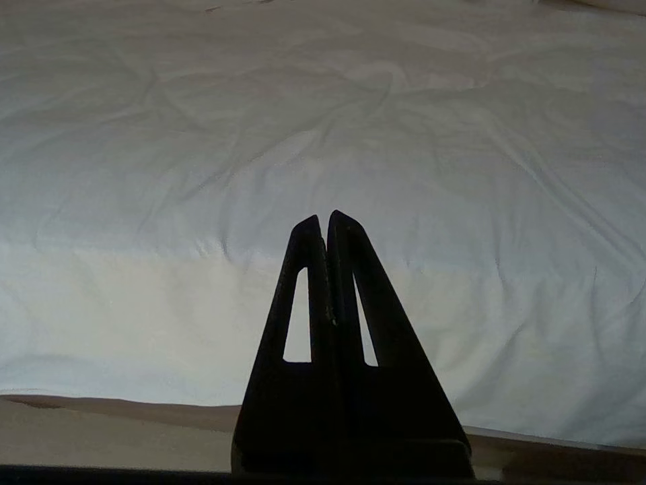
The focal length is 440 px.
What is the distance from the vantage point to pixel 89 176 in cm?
40.2

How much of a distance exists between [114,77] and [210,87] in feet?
0.448

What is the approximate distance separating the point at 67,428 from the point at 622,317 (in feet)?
2.798

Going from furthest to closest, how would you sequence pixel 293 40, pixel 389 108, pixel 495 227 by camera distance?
pixel 293 40
pixel 389 108
pixel 495 227

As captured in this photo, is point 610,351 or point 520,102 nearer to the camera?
point 610,351

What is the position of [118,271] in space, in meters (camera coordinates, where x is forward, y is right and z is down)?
(0.387, -0.189, 0.026)

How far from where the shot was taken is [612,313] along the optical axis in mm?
367

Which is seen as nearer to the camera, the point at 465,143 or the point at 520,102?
the point at 465,143

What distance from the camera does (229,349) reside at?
0.433 meters

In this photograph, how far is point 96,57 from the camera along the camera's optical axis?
0.595 m

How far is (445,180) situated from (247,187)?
0.178 metres

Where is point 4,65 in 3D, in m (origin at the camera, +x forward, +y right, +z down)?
(0.567, -0.440, -0.245)

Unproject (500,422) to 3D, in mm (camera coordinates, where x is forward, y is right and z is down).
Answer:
(474, 186, 190)

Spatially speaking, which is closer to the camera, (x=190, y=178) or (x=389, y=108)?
(x=190, y=178)

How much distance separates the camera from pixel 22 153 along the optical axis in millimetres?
423

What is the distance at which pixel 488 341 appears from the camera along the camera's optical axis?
39.4cm

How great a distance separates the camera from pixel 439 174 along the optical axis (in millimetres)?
405

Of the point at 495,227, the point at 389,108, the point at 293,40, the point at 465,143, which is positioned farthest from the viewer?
the point at 293,40

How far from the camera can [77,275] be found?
0.396 meters

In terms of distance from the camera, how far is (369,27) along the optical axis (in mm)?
689

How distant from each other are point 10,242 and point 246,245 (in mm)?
226

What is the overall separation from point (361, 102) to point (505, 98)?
0.540 ft

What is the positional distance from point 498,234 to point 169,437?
66.9 cm
